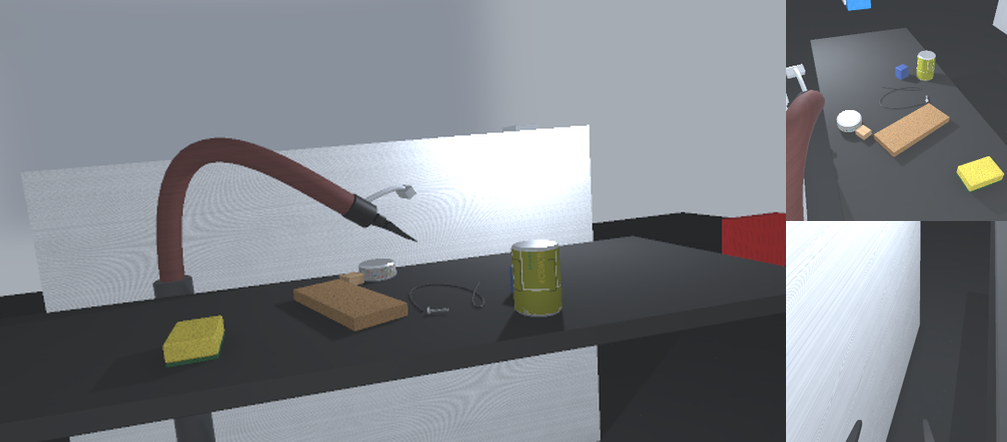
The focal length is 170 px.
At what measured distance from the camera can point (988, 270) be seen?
1287mm

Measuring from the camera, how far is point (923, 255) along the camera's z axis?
4.870ft

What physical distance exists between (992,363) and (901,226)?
0.381 metres

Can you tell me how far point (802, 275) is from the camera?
17.1 cm

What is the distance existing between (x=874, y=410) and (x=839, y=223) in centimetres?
46.2

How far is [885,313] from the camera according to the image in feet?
1.376

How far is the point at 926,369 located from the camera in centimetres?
90.6

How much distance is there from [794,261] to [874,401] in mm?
415

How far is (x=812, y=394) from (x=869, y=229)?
0.255 meters

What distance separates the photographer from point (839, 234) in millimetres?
207

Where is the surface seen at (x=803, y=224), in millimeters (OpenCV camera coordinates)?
(-85, -98, 160)

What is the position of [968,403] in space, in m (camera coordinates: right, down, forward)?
(0.353, 0.354, 0.787)

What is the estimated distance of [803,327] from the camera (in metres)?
0.185

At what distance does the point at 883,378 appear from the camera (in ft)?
1.688

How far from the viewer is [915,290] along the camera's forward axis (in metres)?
0.712

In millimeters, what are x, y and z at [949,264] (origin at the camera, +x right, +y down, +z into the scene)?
(455, -570, 1378)
